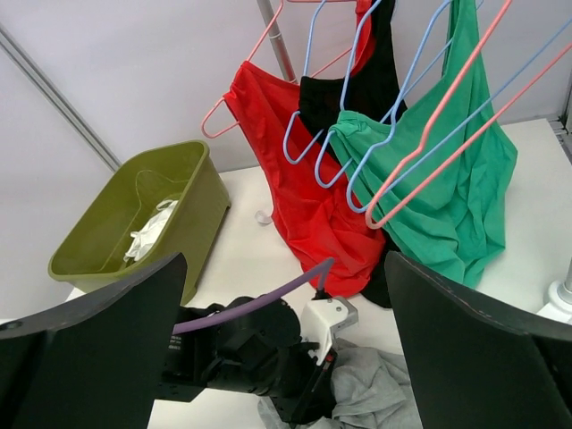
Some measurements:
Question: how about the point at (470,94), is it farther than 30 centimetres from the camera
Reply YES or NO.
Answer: YES

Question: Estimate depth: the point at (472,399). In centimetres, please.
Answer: It's about 8.1 centimetres away.

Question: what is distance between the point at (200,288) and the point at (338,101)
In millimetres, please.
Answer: It comes to 478 millimetres.

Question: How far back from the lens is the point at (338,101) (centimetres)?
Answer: Approximately 44.9 centimetres.

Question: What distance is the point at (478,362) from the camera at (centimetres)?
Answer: Depth: 7.8 centimetres.

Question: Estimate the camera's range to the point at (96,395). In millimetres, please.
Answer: Somewhere near 83 millimetres.

